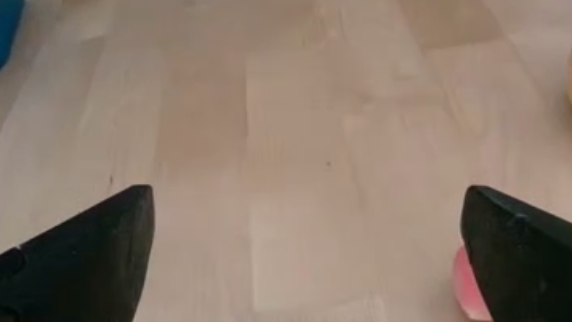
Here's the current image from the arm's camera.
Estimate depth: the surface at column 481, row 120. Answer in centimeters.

approx. 23.8 centimeters

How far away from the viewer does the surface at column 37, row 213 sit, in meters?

approx. 0.238 meters

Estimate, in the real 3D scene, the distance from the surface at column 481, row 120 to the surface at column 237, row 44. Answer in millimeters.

approx. 145 millimeters

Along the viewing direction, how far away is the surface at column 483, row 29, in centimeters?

approx. 28.2 centimeters

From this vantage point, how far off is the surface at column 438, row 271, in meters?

approx. 0.193 meters

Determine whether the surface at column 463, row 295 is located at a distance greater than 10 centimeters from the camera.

yes

